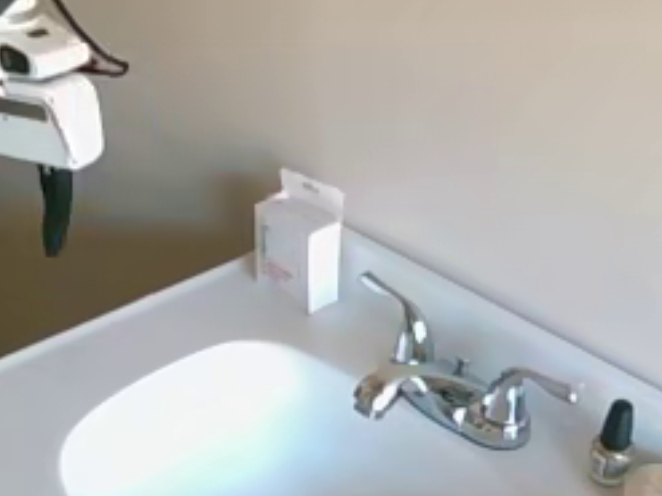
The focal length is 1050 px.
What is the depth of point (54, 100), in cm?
85.8
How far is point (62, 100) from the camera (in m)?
0.863
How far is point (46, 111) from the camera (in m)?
0.873
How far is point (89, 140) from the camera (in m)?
0.893
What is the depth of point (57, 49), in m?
0.863
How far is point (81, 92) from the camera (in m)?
0.880
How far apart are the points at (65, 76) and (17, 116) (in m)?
0.057
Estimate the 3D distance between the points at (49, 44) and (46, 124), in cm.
6.5
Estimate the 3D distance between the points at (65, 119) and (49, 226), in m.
0.117
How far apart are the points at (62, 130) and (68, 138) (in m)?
0.008
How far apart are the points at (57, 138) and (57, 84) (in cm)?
4.4
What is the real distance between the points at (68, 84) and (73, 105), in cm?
1.8
